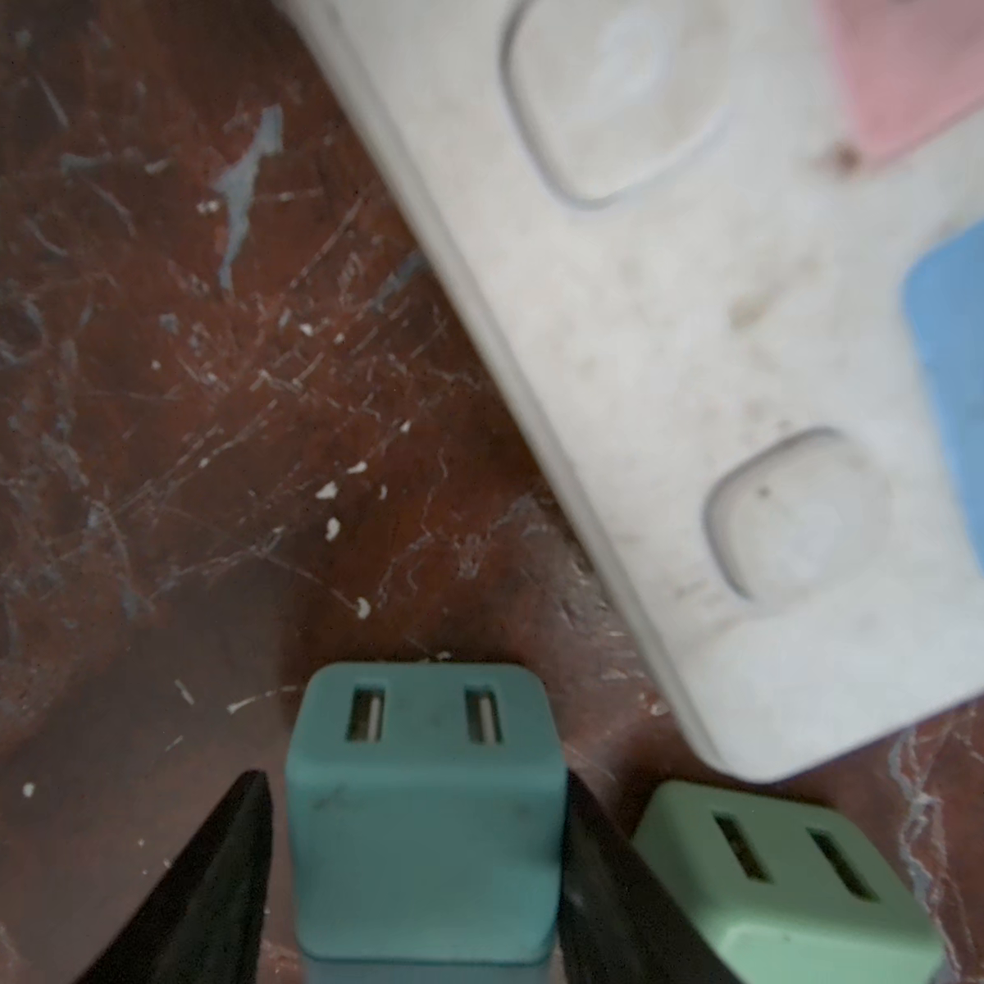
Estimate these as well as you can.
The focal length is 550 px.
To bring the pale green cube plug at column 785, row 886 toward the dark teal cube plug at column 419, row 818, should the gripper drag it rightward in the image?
no

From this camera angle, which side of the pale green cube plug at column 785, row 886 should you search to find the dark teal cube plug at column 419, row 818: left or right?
left

